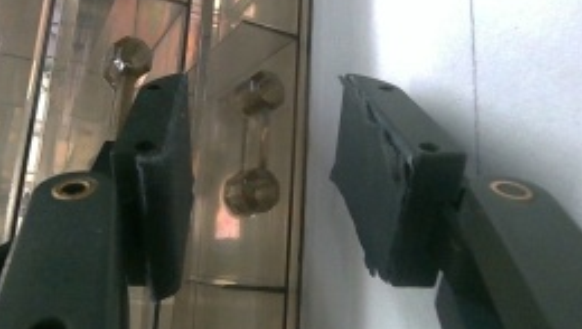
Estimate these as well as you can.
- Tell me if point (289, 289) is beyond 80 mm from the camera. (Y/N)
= Y
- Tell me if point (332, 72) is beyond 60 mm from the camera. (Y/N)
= Y
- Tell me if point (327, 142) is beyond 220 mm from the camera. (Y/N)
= N
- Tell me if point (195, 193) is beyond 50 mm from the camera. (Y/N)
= Y
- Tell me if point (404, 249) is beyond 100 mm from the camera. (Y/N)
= N
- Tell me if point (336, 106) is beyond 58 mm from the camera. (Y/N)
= Y
